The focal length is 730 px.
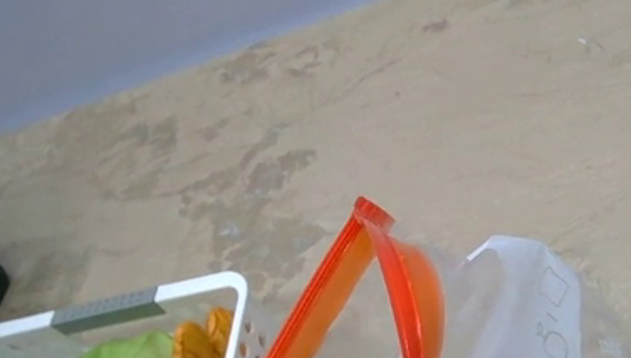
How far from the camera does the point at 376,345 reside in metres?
0.436

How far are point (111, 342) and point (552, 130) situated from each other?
0.303 meters

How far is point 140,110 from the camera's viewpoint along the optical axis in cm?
77.2

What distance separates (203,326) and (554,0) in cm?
36.1

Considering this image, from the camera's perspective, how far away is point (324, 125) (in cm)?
60.0

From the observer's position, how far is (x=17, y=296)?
25.96 inches

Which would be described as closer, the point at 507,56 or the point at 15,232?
the point at 507,56

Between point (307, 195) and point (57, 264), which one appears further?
point (57, 264)

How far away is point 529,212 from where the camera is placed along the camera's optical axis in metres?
0.440

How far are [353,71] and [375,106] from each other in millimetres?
59

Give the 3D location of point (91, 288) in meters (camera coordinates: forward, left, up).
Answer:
(0.613, 0.178, -0.089)

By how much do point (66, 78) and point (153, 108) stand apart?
0.147 meters

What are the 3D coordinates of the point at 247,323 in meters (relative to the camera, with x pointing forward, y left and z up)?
(0.388, 0.035, -0.076)

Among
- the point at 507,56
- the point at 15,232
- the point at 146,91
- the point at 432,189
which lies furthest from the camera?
the point at 146,91

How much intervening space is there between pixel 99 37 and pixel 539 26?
462mm

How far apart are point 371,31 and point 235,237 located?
228mm

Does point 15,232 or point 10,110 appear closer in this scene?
point 15,232

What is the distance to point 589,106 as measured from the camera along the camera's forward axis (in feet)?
1.550

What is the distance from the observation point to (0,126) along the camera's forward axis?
0.906 meters

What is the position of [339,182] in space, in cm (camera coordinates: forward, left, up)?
(54.8, -1.9, -0.3)

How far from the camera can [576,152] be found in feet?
1.482

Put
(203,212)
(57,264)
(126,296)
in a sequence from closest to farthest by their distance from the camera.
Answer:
(126,296)
(203,212)
(57,264)

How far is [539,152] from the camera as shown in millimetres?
467
